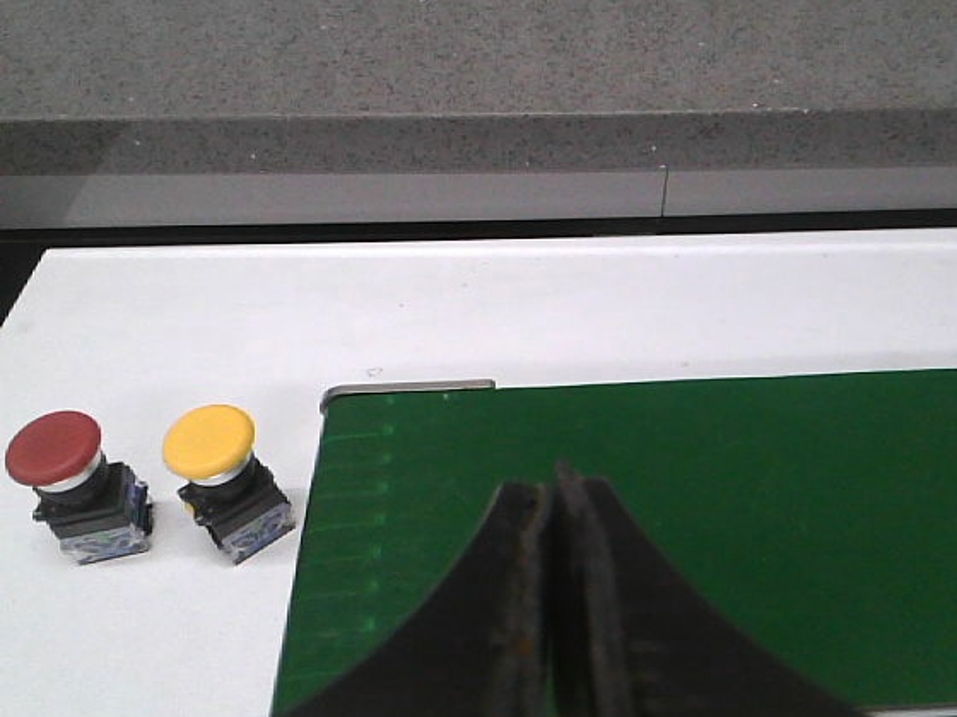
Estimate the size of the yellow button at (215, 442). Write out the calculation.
Physical span ~ 3.7 cm
Edges: (164, 442), (253, 442)
Apparent span = 253 - 164 = 89 px
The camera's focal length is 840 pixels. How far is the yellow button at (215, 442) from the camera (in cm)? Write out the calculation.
Distance = focal length * physical span / apparent span = 840 * 3.7 / 89 = 34.9 cm
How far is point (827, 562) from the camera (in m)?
0.32
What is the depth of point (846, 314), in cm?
51.1
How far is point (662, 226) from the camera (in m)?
0.57
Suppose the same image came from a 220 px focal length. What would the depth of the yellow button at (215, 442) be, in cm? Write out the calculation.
Distance = focal length * physical span / apparent span = 220 * 3.7 / 89 = 9.1 cm
